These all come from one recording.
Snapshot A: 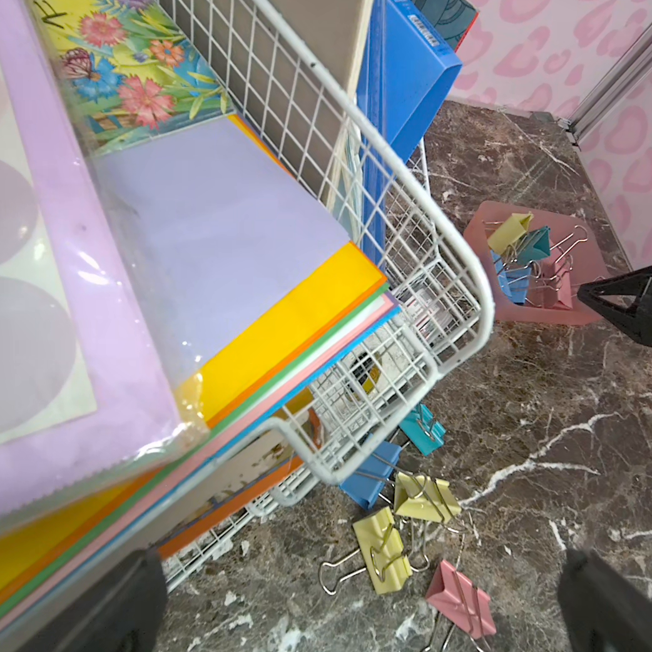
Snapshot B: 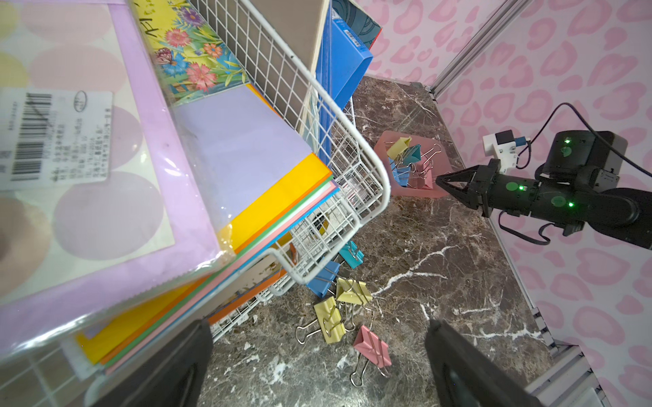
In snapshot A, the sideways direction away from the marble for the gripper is left.
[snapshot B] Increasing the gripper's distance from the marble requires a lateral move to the left.
